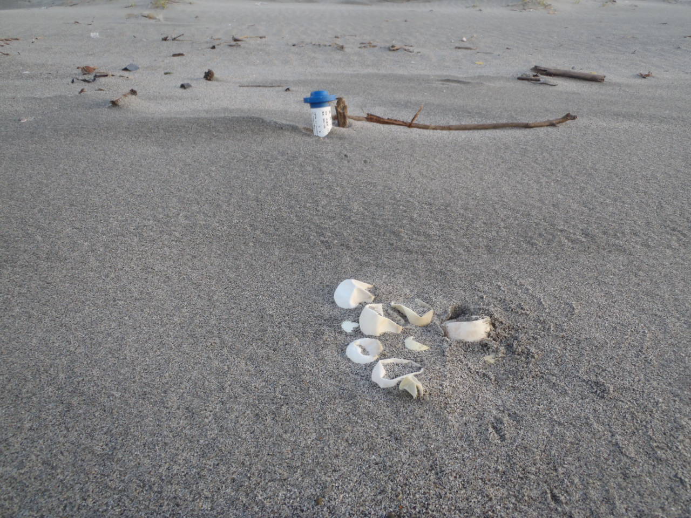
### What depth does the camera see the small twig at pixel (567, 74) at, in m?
1.317 metres

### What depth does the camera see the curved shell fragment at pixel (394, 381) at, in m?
0.516 metres

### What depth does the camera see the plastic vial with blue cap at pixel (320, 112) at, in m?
0.898 metres

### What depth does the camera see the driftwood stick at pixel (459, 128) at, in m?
0.985 metres

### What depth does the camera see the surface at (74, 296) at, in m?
0.605 metres

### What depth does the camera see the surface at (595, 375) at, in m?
0.520 metres

